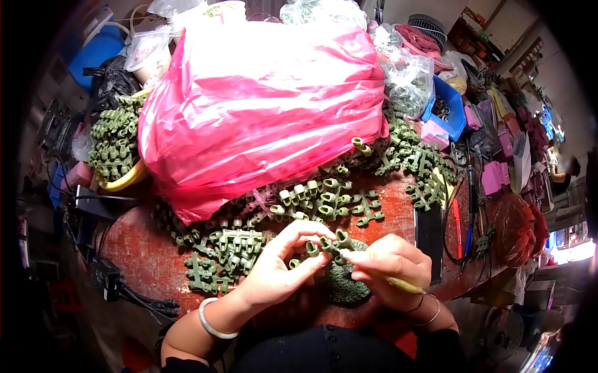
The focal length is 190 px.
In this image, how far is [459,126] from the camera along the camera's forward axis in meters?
0.37

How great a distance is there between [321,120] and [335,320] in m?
0.31

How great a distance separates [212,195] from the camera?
23.8 centimetres

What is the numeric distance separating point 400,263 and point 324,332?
16.8cm

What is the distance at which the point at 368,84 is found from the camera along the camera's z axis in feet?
0.81

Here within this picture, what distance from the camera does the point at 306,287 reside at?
0.932ft

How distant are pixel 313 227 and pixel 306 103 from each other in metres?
0.15

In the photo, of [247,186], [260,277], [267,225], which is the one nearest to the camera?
[260,277]

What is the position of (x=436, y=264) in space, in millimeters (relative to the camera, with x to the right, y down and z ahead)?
(264, 143, 310)

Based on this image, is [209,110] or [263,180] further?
[263,180]

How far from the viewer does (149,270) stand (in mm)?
252

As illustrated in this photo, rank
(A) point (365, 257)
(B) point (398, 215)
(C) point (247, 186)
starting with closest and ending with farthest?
(A) point (365, 257)
(C) point (247, 186)
(B) point (398, 215)

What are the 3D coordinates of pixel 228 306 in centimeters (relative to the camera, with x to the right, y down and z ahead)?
(-9.9, 13.8, 19.4)

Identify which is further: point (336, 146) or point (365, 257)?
point (336, 146)

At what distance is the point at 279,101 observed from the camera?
0.20 metres

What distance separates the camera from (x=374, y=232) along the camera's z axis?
0.32m

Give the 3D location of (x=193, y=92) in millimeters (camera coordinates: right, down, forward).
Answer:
(-119, -107, 152)

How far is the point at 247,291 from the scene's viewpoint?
0.19m

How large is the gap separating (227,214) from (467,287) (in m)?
0.56

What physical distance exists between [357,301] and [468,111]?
57.8 cm

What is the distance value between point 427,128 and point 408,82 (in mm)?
119

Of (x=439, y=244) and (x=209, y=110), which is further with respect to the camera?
(x=439, y=244)

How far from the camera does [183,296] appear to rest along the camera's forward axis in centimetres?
25.2
